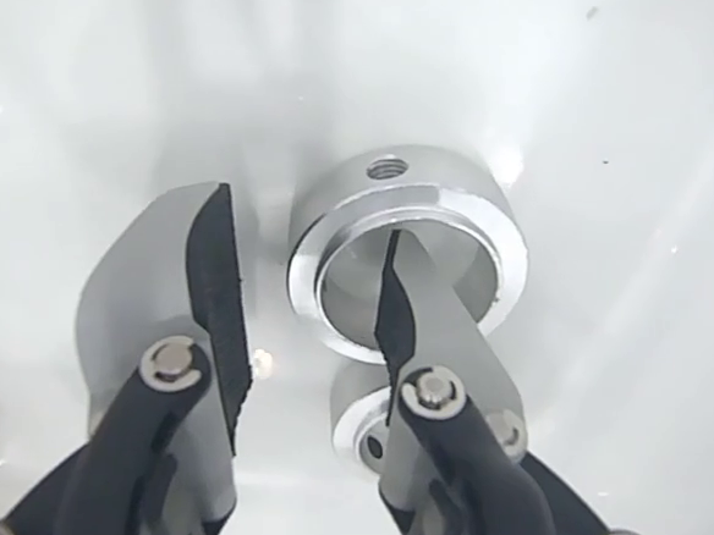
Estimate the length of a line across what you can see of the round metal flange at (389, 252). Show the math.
Physical size: about 4.7 cm
Opposite edges: (287, 280), (514, 219)
Size in the image = sqrt((514 - 287)^2 + (280 - 219)^2) = 235 px
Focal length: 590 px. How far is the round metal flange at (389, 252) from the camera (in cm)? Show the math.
Depth = focal length * physical size / size in the image = 590 * 4.7 / 235 = 11.8 cm
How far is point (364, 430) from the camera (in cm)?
15.2
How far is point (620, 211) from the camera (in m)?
0.126
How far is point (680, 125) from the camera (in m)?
0.114
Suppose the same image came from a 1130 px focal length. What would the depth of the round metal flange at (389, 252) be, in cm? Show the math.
Depth = focal length * physical size / size in the image = 1130 * 4.7 / 235 = 22.6 cm
